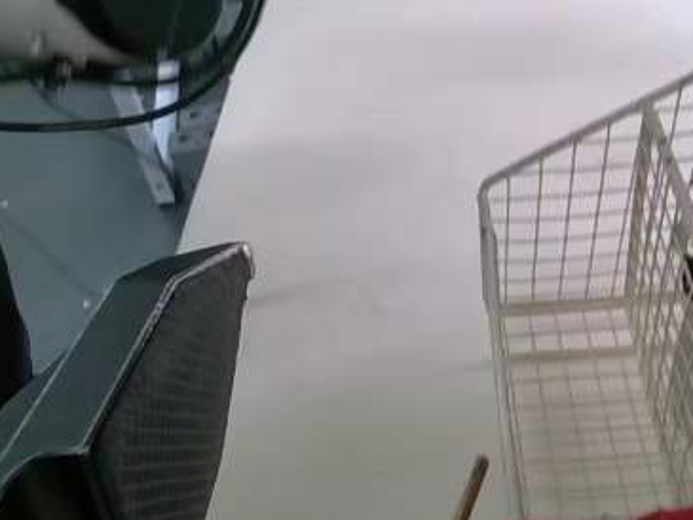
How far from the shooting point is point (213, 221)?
47.5 centimetres

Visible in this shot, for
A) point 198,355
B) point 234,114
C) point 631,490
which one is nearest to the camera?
point 198,355

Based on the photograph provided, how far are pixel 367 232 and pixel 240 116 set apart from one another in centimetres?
16.3

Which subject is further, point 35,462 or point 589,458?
point 589,458

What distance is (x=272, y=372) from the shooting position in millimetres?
383

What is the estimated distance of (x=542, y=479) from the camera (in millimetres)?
317

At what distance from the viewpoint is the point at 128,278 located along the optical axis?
0.275 feet

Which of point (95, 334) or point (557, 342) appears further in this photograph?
point (557, 342)

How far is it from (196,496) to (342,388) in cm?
28.9

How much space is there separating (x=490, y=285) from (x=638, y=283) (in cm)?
7.9

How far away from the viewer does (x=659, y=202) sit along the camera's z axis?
296mm

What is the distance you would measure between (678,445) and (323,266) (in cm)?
21.1

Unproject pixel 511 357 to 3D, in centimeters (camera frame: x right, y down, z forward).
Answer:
(8.1, 4.8, 36.2)

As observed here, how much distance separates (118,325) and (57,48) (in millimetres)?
287

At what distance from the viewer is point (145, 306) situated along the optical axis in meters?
0.08

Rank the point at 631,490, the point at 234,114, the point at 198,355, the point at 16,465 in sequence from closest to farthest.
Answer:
the point at 16,465 < the point at 198,355 < the point at 631,490 < the point at 234,114

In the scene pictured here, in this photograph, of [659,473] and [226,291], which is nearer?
[226,291]

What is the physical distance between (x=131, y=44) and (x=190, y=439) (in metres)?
0.27

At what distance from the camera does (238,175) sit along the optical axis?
1.648ft

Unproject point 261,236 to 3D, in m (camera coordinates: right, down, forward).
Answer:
(-0.050, -0.014, 0.457)

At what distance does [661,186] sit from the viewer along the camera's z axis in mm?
285

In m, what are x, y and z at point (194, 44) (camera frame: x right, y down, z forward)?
(-0.063, -0.091, 0.325)

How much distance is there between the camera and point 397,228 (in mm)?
442
